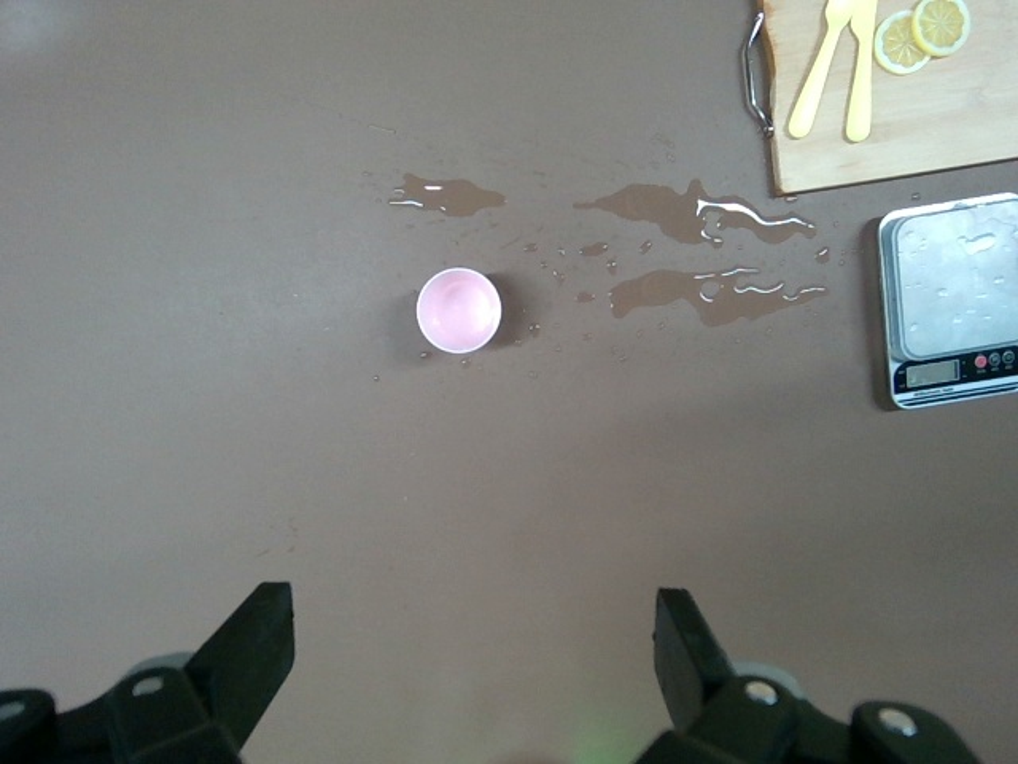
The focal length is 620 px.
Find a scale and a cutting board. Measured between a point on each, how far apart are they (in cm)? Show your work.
Scale: at (948, 255), depth ≈ 59.6 cm
Cutting board: at (948, 115), depth ≈ 60.2 cm
Difference in the image plane ≈ 13.9 cm
Depth difference = 60.2 − 59.6 = 0.6 cm
Total distance = √(difference in the image plane² + depth difference²) = √(13.9² + 0.6²) = 13.9 cm
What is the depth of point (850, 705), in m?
0.707
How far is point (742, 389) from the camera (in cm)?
65.4
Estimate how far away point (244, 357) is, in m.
0.643
